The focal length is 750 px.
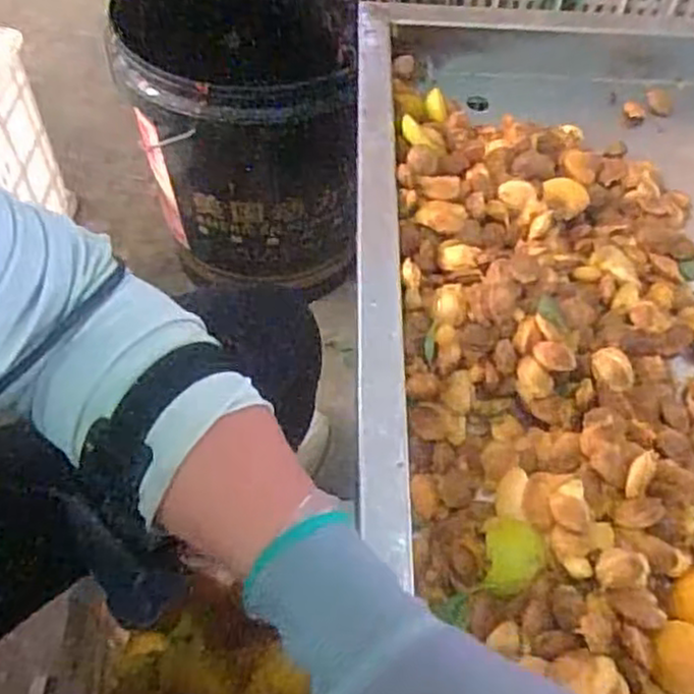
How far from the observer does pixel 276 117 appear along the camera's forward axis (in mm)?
717

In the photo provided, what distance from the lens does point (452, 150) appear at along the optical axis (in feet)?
1.753

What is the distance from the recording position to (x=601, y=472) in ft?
1.334

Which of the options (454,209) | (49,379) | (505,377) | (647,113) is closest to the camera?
(49,379)

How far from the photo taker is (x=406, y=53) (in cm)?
62.3

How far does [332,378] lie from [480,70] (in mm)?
445

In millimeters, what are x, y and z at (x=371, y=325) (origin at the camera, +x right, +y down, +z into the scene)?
(15, -13, 435)

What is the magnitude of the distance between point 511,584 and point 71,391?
0.236 meters

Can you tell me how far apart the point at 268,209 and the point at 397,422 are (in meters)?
0.485

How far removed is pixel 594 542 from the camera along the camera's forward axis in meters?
0.389

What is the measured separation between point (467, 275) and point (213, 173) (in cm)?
40.0

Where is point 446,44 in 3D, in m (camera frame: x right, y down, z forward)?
(0.087, -0.264, 0.628)

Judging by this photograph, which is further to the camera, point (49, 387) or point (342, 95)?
point (342, 95)

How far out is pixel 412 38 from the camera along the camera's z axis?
62.2 centimetres

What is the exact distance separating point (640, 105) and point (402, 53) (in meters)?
0.211

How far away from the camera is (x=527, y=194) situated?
516 mm

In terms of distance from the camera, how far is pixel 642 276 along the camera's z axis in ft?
1.669

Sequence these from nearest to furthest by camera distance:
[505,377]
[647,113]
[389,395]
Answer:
[389,395] → [505,377] → [647,113]

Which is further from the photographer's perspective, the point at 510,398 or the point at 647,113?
the point at 647,113

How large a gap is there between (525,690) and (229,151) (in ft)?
2.014

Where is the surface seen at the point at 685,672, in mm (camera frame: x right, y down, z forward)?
(159, 151, 363)

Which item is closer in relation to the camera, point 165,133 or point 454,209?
point 454,209

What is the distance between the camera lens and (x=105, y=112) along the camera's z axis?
44.02 inches
